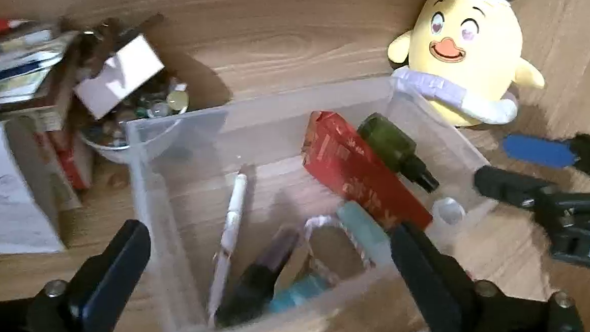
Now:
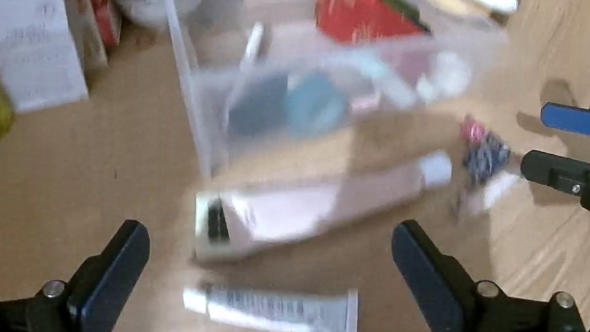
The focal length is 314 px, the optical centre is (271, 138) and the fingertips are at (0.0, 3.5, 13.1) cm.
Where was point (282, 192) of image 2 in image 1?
out of view
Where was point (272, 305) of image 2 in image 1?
out of view
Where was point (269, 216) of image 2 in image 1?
out of view
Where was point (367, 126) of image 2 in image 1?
[354, 303]
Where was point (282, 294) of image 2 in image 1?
out of view
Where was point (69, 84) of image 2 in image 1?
[41, 238]
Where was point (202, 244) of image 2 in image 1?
out of view
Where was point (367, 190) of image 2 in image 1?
out of view
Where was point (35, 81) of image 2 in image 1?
[7, 232]
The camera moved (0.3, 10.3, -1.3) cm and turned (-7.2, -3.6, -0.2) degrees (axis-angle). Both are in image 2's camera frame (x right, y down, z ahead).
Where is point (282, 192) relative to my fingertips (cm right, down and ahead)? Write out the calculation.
In image 1: out of view, so can't triangulate
Depth ≈ 16.9 cm
Right of the camera = (x - centre x) · depth / focal length = (282 - 271) · 16.9 / 314 = 0.6 cm
Down from the camera = (y - centre y) · depth / focal length = (192 - 138) · 16.9 / 314 = 2.9 cm
From the fingertips = (right, down, depth) - fingertips = (0.6, 2.9, 16.9) - (0.0, 3.5, 13.1) = (0.6, -0.6, 3.8) cm
Would the fingertips close on that exact spot? no
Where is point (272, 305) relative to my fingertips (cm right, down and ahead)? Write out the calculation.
In image 1: out of view, so can't triangulate
Depth ≈ 13.6 cm
Right of the camera ≈ 0.0 cm
Down from the camera ≈ 8.0 cm
From the fingertips = (right, down, depth) - fingertips = (0.0, 8.0, 13.6) - (0.0, 3.5, 13.1) = (0.0, 4.5, 0.5) cm
Would the fingertips close on that exact spot? no
